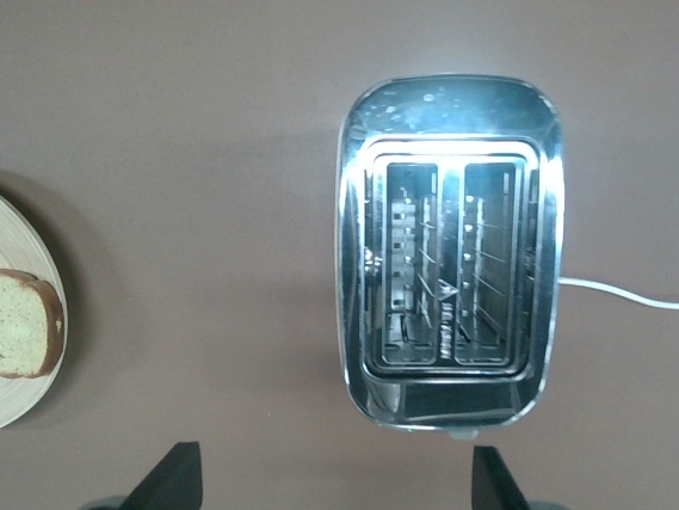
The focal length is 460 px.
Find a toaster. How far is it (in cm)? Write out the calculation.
Pixel: (446, 120)
Opposite edges: (423, 77), (550, 355)
Span in pixels = √((550 − 423)² + (355 − 77)²) = 306 px
Physical span ≈ 21.2 cm
Distance from the camera = focal length × physical span ÷ span in pixels = 460 × 21.2 ÷ 306 = 31.9 cm
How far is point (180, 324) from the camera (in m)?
0.518
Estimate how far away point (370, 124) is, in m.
0.304
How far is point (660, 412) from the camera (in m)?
0.528
